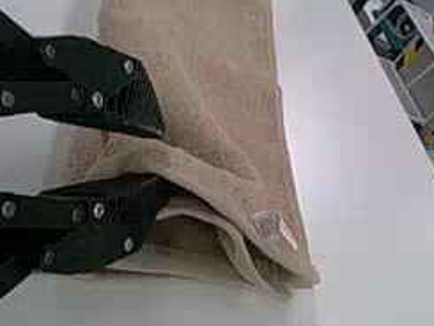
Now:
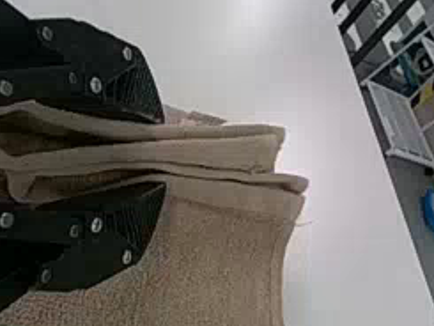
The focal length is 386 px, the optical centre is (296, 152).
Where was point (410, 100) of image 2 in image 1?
[395, 63]
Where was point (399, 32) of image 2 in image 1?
[379, 1]
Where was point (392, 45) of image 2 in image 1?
[373, 13]
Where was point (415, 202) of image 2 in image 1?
hidden
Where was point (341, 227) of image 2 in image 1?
[352, 94]
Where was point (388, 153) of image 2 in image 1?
hidden
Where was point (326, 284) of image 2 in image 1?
[347, 122]
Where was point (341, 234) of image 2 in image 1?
[352, 98]
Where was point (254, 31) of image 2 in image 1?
out of view
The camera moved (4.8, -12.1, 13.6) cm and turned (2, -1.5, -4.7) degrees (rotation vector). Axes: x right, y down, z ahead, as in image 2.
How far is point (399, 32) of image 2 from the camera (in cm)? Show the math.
Match in image 1: (379, 1)
Lens distortion: small
Without the rotation = (379, 1) rotated by (-2, 1.5, 4.7) degrees = (400, 23)
Disparity in y = 23 - 32 = -9 px, too small to triangulate
Depth: about 323.9 cm
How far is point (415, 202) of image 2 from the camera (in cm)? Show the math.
Match in image 1: hidden, so can't triangulate
Depth: about 205.5 cm
